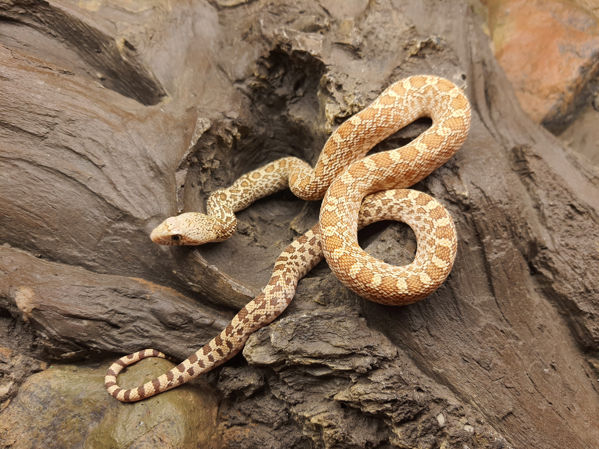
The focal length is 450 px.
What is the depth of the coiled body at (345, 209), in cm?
24.3
